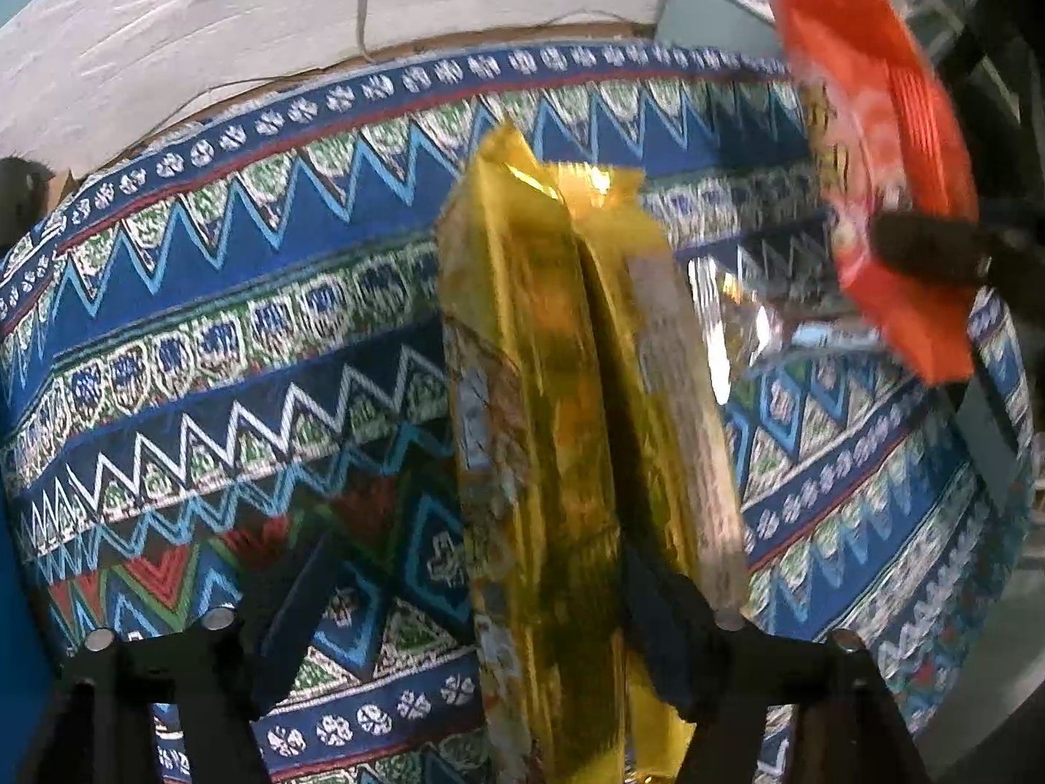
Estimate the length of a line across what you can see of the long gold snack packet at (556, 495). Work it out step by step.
True size ≈ 3.7 cm
Opposite edges: (462, 506), (613, 489)
Size in pixels = sqrt((613 - 462)^2 + (506 - 489)^2) = 152 px
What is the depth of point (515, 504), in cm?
9.0
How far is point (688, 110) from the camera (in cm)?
15.1
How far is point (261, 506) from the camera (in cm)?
11.8
